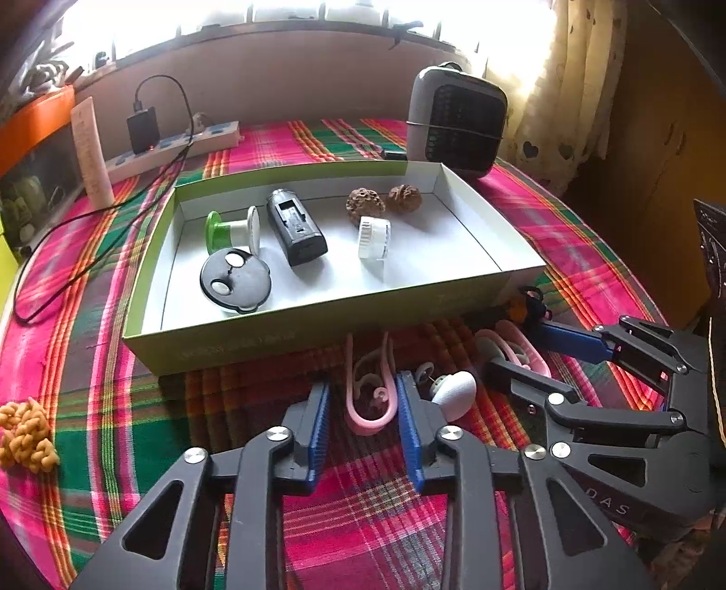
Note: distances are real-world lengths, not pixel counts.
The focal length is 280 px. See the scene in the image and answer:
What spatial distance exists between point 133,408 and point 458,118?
0.36m

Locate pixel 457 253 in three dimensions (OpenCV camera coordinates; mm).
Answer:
(71, -41, 199)

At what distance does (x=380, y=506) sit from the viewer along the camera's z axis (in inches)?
3.74

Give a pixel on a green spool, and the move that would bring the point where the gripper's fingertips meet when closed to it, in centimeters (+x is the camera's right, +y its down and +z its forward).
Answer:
(220,229), offset (-8.7, -8.3, 1.9)

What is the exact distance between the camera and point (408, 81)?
45.9 cm

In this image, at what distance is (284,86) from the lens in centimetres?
39.0

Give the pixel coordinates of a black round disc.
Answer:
(236,282)

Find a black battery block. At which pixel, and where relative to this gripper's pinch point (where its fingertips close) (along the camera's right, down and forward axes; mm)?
[297,231], offset (-39, -82, 32)

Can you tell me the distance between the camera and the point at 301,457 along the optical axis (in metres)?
0.07

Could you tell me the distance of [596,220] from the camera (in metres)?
0.70

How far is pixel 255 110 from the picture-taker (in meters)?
0.40

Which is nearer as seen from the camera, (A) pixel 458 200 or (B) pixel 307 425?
(B) pixel 307 425

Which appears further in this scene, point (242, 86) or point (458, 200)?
point (242, 86)

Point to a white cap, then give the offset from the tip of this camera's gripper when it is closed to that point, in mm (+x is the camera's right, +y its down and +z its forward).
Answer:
(374, 236), offset (7, -78, 33)

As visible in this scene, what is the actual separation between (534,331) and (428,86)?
251mm

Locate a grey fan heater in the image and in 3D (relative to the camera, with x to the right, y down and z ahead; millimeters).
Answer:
[456,120], at (99, -199, 237)

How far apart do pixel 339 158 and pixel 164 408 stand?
304 millimetres

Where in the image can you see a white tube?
(91, 151)

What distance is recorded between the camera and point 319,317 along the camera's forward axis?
0.12m

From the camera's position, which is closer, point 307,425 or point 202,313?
point 307,425

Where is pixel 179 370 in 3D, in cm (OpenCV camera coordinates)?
(-9.1, 3.1, 11.5)

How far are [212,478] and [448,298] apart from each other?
0.427ft

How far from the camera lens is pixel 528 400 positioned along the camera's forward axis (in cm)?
10.4
